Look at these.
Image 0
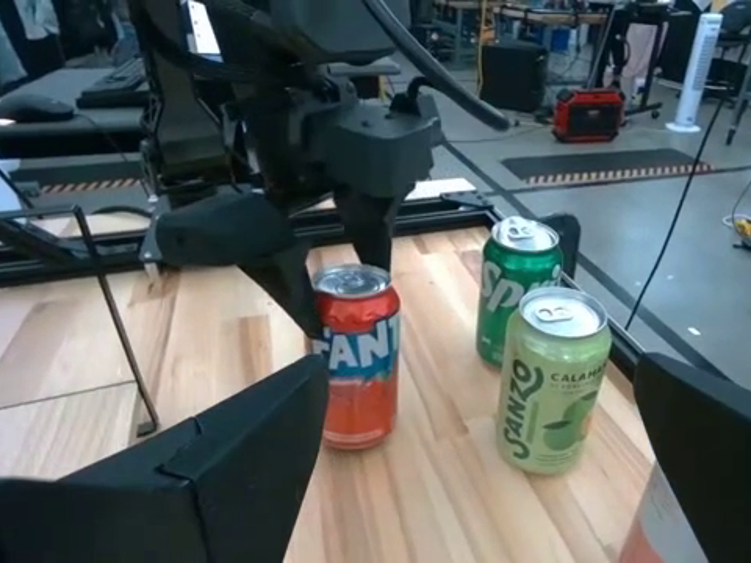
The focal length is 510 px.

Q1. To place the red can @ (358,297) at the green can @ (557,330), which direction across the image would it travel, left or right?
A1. right

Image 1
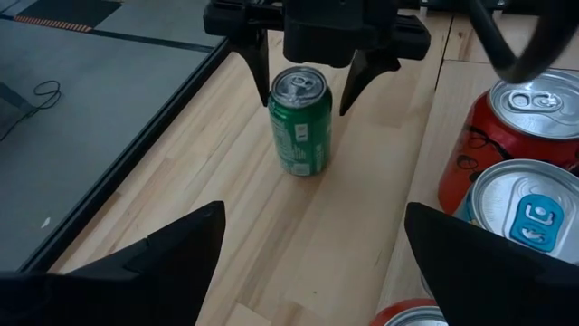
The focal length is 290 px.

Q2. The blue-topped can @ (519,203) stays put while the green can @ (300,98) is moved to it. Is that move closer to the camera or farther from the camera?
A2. closer

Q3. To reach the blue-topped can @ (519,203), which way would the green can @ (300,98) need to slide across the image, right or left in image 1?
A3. right

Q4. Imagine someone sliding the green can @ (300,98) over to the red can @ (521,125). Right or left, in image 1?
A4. right

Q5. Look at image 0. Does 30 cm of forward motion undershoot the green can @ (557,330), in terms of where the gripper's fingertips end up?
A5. no

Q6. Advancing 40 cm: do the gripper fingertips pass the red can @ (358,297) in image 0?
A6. yes

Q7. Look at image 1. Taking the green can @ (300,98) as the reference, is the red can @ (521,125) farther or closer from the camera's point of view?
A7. closer

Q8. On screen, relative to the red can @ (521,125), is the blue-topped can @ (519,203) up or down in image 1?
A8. down

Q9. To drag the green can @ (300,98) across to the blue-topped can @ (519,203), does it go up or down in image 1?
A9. down

